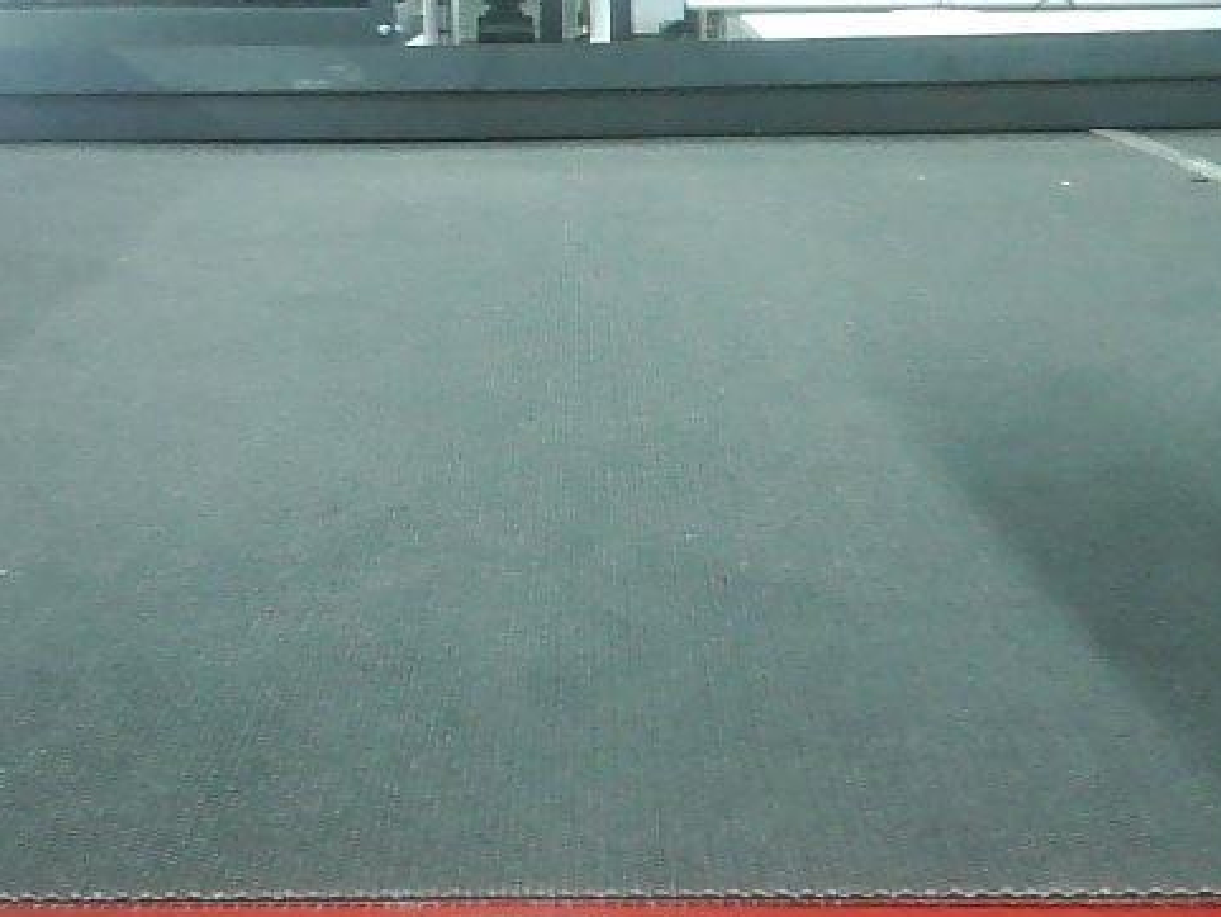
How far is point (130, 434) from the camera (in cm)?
51.1
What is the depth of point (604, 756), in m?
0.30
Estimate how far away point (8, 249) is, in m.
0.80
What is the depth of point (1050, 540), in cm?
40.4
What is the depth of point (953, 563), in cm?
39.0
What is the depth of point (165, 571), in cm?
39.7
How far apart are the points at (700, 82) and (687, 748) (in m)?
0.84
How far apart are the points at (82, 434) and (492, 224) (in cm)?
38.9
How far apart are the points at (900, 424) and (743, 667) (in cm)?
19.4
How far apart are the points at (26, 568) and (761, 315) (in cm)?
38.2
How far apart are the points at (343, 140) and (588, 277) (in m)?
0.45
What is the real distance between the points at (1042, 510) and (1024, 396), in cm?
11.5
